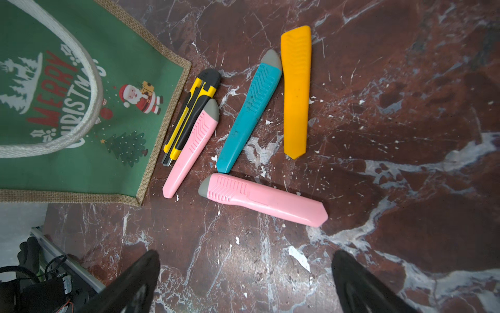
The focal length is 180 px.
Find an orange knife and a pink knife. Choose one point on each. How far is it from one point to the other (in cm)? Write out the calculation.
Orange knife: at (296, 89), depth ≈ 19.5 cm
Pink knife: at (265, 200), depth ≈ 19.7 cm
Gap across the image ≈ 12.0 cm
Depth gap = 19.7 - 19.5 = 0.2 cm
Total distance = sqrt(gap across the image^2 + depth gap^2) = sqrt(12.0^2 + 0.2^2) = 12.0 cm
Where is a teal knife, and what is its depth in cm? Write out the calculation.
Location: (249, 110)
Edge pixels: (241, 108), (260, 117)
Size in the image = sqrt((260 - 241)^2 + (117 - 108)^2) = 21 px
Actual size ≈ 2.7 cm
Depth = focal length * actual size / size in the image = 180 * 2.7 / 21 = 23.1 cm
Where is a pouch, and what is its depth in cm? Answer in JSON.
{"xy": [81, 108], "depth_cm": 22.9}
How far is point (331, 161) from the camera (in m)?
0.182
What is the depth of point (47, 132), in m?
0.208
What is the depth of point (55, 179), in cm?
22.6
